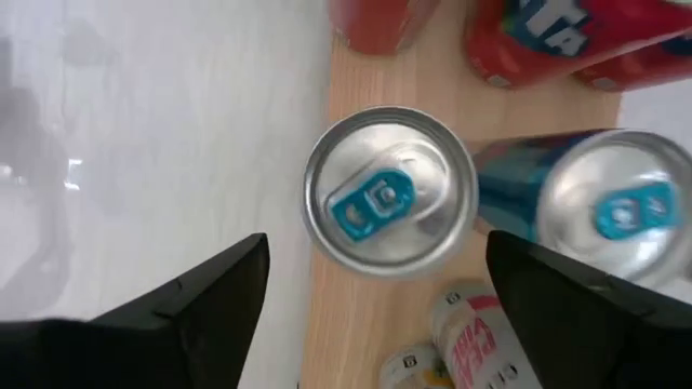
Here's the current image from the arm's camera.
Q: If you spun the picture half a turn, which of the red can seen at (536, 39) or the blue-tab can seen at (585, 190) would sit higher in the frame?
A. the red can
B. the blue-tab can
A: B
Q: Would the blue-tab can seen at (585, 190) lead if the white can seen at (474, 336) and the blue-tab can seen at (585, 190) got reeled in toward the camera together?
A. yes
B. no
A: A
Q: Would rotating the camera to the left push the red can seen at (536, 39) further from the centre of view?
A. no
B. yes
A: B
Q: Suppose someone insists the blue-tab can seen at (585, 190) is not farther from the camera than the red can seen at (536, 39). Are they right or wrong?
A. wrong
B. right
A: B
